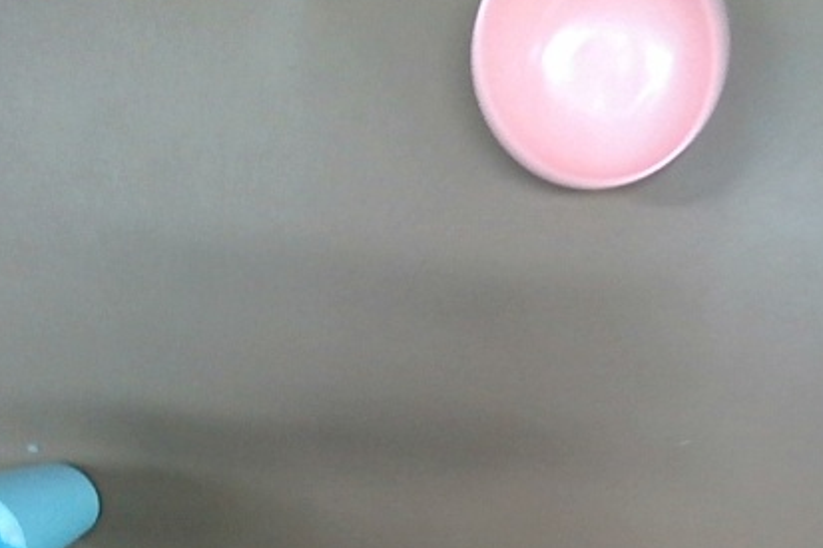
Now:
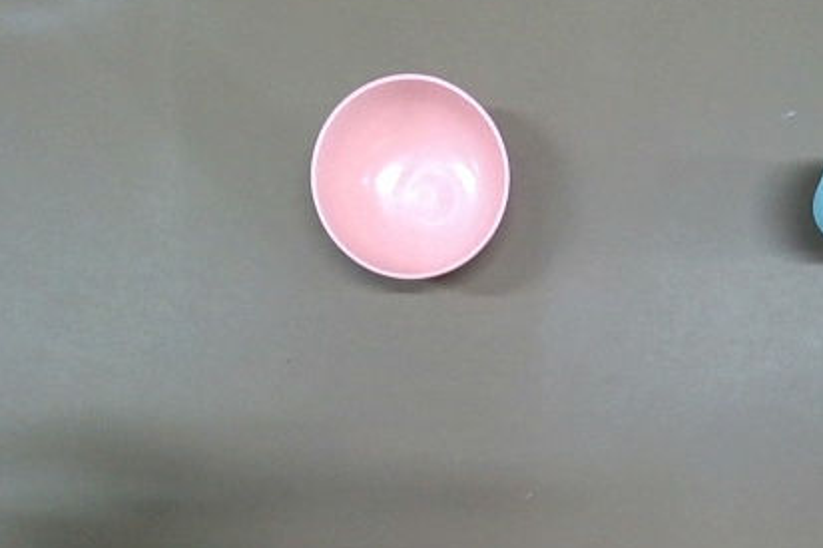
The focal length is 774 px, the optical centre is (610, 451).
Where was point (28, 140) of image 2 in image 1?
out of view
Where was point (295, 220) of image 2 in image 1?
[441, 91]
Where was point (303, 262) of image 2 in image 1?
[447, 145]
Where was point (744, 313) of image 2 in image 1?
out of view
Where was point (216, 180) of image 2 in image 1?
[347, 32]
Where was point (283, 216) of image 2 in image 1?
[426, 85]
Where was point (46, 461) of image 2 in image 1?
[151, 352]
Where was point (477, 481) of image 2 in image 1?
[627, 420]
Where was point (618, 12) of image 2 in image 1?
out of view
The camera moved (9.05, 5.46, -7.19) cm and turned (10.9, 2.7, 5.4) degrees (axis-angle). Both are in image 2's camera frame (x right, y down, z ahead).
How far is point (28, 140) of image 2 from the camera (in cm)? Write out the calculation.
Match in image 1: out of view, so can't triangulate
Estimated depth ≈ 56.7 cm
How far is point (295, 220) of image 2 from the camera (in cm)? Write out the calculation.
Match in image 1: (441, 91)
Lens distortion: small
Without the rotation = (441, 91) rotated by (-10.9, -2.7, -5.4) degrees = (390, 272)
Parallax in x = 390 - 295 = 95 px
Pixels from centre = 390 - 610 = -220 px
Depth = (focal length * move right - pixels from centre * move ahead) / parallax = (774 * 9.05 - (-220) * (-7.19)) / 95 = (7004.7 - 1581.8) / 95 = 5422.9 / 95 = 57.1 cm
